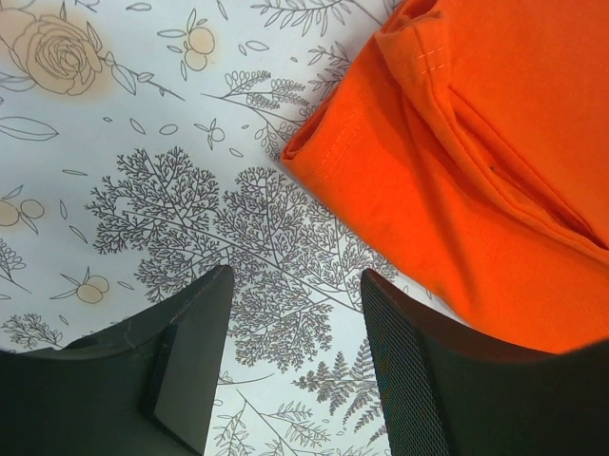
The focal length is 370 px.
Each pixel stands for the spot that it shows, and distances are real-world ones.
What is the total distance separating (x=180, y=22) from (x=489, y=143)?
0.150m

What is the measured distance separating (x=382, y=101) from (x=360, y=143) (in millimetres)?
20

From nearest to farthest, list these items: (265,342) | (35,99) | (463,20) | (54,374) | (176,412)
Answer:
(54,374) → (176,412) → (35,99) → (463,20) → (265,342)

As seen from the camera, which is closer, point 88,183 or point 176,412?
point 176,412

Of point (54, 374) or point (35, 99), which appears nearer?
point (54, 374)

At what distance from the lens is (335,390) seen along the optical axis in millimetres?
225

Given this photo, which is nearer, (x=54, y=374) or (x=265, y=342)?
(x=54, y=374)

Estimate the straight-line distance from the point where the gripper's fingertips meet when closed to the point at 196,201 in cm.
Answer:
5.6

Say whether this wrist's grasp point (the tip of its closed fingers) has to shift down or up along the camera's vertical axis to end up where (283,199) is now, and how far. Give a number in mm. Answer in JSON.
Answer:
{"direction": "up", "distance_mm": 33}

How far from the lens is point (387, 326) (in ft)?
0.337

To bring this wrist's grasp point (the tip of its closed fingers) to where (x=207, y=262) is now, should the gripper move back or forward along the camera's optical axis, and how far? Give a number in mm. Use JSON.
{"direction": "forward", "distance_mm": 28}

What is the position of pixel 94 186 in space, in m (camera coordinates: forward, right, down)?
(0.154, -0.084, -0.019)

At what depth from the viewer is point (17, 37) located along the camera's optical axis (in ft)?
0.433

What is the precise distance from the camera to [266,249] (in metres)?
0.183

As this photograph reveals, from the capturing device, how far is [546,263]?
22.4 cm

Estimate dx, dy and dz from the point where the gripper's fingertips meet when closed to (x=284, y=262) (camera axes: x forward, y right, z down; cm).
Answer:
(3.8, -0.5, -0.2)

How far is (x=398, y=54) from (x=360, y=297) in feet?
0.407

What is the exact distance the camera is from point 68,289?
0.544 ft

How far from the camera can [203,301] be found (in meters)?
0.106

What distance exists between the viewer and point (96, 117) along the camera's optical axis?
14.6cm

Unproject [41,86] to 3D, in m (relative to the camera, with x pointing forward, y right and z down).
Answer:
(0.138, -0.096, -0.054)

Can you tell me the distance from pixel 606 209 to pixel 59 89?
0.289m

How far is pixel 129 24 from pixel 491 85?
160 millimetres

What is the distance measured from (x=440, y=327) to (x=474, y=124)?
0.127 meters

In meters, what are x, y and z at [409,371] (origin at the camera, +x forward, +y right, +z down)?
(0.083, 0.025, 0.031)

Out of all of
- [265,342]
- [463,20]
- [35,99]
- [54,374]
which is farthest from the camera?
[265,342]

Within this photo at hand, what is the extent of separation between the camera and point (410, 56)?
0.130 meters
